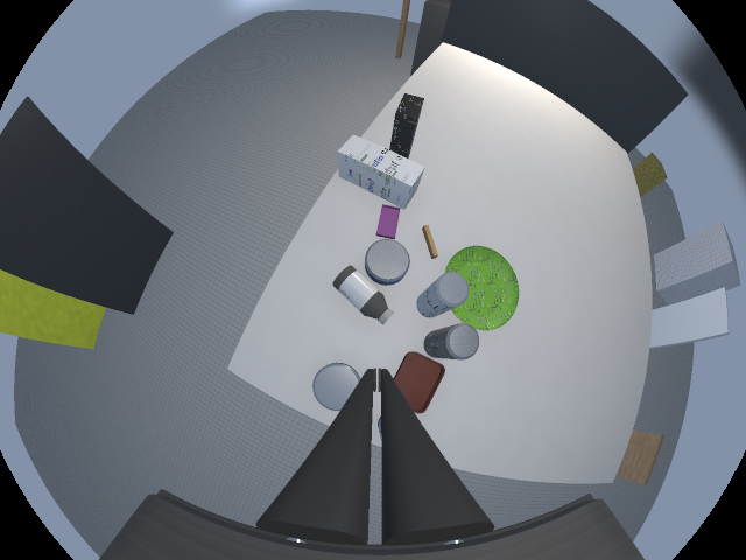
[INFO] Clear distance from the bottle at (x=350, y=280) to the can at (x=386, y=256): 11 mm
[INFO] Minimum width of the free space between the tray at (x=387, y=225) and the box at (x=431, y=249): 54 mm
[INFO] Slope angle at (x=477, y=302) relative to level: 0 degrees
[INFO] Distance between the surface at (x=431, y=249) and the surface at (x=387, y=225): 105 mm
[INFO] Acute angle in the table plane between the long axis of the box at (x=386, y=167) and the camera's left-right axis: 30 degrees
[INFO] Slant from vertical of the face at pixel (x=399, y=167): 90 degrees
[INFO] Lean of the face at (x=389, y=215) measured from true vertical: 88 degrees
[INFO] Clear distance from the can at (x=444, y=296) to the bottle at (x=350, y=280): 49 mm
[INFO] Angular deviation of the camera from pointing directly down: 16 degrees
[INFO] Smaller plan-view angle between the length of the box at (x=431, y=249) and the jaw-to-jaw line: 77 degrees
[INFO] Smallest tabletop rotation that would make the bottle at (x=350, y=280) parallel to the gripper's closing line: 43 degrees
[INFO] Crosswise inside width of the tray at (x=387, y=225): 36 mm
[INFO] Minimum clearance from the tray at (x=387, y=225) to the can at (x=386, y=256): 16 mm
